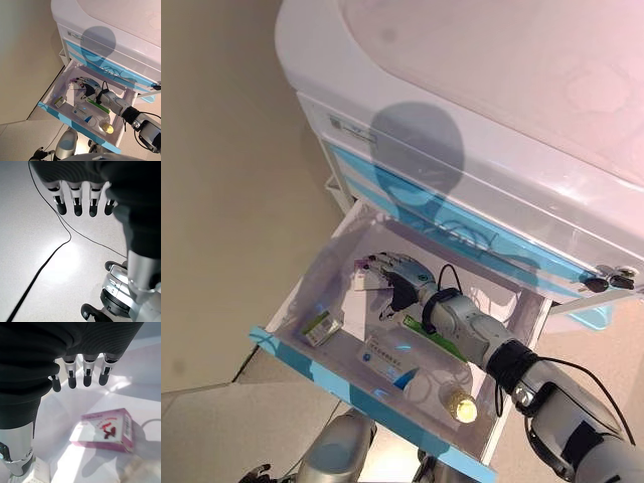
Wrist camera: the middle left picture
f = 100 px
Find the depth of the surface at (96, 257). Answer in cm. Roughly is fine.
Roughly 61 centimetres.

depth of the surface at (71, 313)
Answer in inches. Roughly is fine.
Somewhere near 21 inches.

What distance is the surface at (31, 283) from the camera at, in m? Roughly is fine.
Somewhere near 0.64 metres.

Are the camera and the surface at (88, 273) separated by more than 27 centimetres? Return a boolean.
True

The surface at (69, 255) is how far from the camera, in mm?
Around 646 millimetres.

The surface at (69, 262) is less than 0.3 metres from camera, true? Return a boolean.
False

